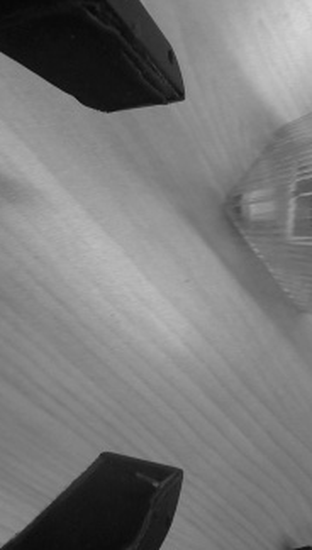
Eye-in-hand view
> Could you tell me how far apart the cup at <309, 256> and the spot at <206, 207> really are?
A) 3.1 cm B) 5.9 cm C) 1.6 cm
B
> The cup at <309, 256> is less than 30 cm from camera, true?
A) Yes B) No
A
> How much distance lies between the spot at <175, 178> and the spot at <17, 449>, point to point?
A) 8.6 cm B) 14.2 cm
B
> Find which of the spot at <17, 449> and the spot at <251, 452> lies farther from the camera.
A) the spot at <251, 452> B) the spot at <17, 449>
A
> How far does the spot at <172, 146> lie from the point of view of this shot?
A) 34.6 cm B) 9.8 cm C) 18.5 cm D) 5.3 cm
C
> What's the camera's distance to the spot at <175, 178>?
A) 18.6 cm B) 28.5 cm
A
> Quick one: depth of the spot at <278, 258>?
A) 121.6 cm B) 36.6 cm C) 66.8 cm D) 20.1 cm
D
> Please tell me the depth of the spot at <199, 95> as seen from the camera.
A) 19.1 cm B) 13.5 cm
A
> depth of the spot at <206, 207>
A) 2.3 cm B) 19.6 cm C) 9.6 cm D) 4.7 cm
B
